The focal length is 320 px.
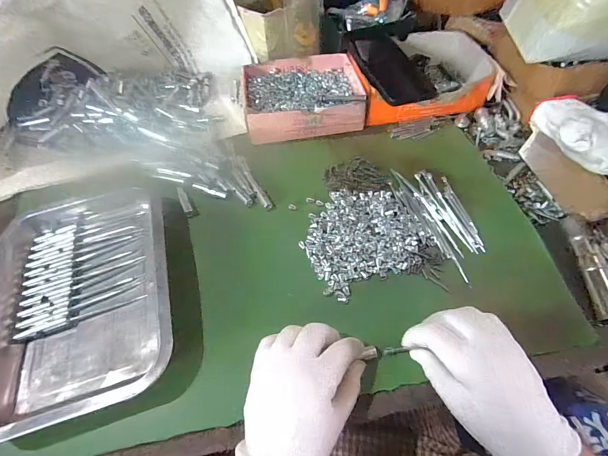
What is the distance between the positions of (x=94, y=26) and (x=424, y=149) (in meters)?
0.519

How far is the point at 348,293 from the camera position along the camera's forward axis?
1.169 feet

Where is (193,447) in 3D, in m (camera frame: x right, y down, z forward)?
(-0.099, 0.198, 0.291)

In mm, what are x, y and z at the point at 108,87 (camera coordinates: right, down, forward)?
(-323, -232, 533)

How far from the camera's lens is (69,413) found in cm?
27.7

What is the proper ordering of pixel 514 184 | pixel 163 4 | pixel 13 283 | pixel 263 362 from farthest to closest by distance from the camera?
1. pixel 163 4
2. pixel 514 184
3. pixel 13 283
4. pixel 263 362

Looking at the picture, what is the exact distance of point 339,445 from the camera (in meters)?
0.403

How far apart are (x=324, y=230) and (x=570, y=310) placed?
266 millimetres

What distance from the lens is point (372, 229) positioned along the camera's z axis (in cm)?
39.4

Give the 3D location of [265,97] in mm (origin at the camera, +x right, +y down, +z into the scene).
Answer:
(-59, -203, 503)

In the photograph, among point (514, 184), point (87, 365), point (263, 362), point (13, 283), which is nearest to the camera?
point (263, 362)

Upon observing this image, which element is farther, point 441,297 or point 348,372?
point 441,297

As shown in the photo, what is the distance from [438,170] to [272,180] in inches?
9.00

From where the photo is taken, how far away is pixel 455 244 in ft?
1.251

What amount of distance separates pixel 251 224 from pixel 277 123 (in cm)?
15.3

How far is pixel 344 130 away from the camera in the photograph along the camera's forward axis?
0.494 metres

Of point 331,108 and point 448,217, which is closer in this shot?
point 448,217

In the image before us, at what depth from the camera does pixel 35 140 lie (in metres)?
0.505

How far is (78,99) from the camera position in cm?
52.6

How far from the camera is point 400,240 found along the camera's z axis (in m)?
0.384

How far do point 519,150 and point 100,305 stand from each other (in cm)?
56.4

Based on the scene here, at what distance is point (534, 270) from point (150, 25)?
0.641 metres

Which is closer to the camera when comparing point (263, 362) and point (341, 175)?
point (263, 362)
